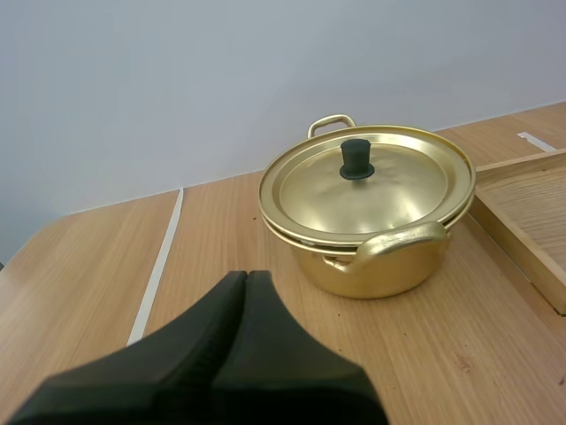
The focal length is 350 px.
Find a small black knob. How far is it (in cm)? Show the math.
Position in the image: (356, 168)
Opposite edges: (357, 139), (357, 179)
Span in pixels = 179 - 139 = 40 px
True span ≈ 3.1 cm
Depth = focal length · true span / span in pixels = 350 · 3.1 / 40 = 27.1 cm
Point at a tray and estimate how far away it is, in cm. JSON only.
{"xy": [519, 204], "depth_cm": 32.2}
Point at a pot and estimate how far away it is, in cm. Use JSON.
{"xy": [364, 201], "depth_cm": 25.3}
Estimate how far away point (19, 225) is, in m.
0.52
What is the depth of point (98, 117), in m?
0.44
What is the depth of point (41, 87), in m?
0.41
